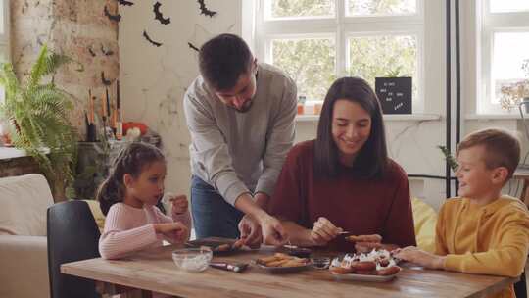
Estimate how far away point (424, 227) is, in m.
4.254
